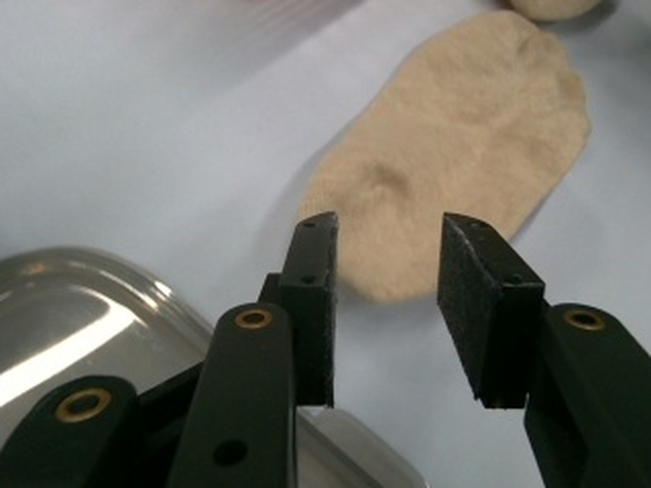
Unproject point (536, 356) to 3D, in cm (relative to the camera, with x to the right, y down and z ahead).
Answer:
(3.7, 2.0, 7.5)

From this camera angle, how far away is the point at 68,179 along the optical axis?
0.467 ft

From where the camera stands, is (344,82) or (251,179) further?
(344,82)

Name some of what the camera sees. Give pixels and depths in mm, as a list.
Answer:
- tray (37, 336): 122 mm

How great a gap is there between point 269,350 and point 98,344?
8.1 centimetres

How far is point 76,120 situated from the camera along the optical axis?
0.150 meters

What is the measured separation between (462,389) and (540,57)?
163 mm

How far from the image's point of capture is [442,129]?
7.12 inches

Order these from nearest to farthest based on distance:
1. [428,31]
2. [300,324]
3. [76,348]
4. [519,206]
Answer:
1. [300,324]
2. [76,348]
3. [519,206]
4. [428,31]

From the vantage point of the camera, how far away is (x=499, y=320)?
76 mm

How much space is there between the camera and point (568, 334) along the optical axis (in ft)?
0.221

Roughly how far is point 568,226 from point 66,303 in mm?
187

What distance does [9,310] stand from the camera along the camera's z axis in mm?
123

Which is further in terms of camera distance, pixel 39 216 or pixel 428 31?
pixel 428 31

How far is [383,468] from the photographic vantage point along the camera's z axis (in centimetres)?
13.0

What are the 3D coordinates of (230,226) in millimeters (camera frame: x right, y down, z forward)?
(-31, -6, 149)

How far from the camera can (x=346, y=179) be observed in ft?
0.509

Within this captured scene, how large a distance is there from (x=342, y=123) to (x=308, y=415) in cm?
10.9
